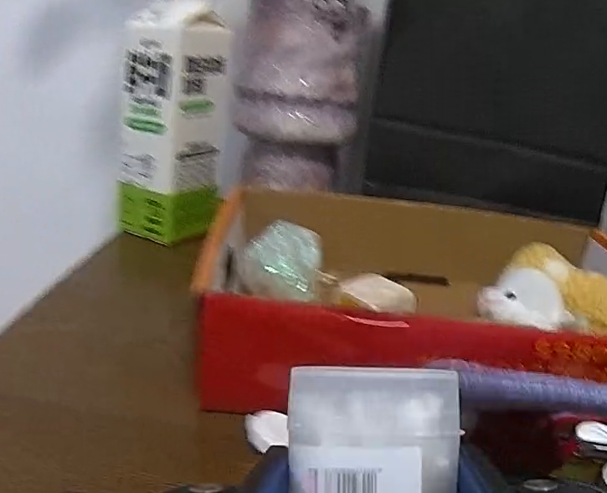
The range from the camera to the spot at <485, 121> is 59.5cm.
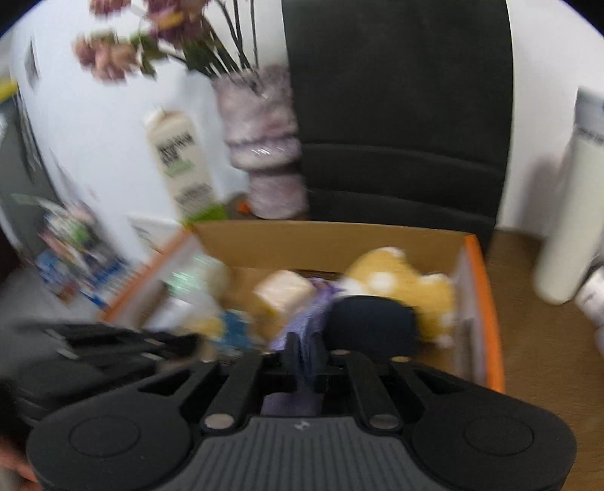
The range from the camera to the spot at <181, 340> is 18.5cm.
